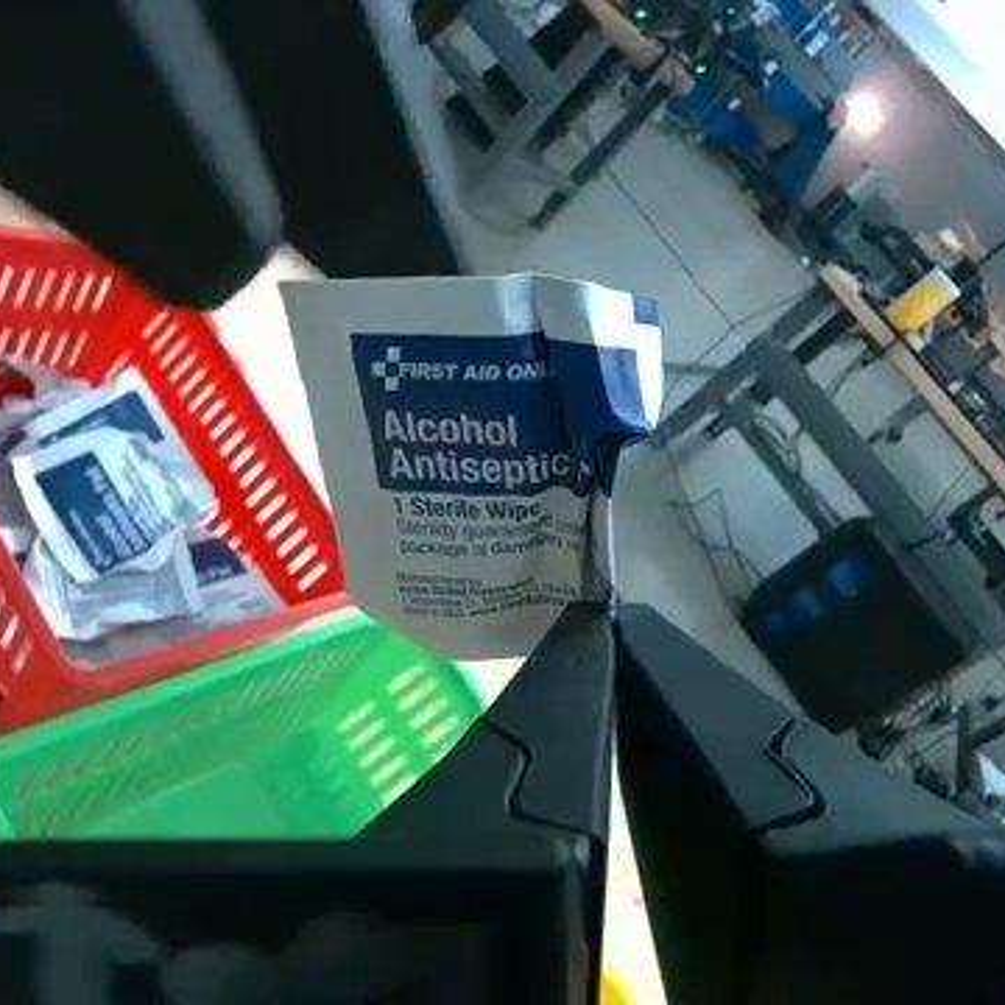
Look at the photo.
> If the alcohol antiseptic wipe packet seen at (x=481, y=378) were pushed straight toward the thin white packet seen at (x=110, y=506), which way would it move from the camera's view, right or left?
left
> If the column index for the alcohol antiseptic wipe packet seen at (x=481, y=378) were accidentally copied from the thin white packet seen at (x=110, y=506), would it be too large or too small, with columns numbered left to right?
too small
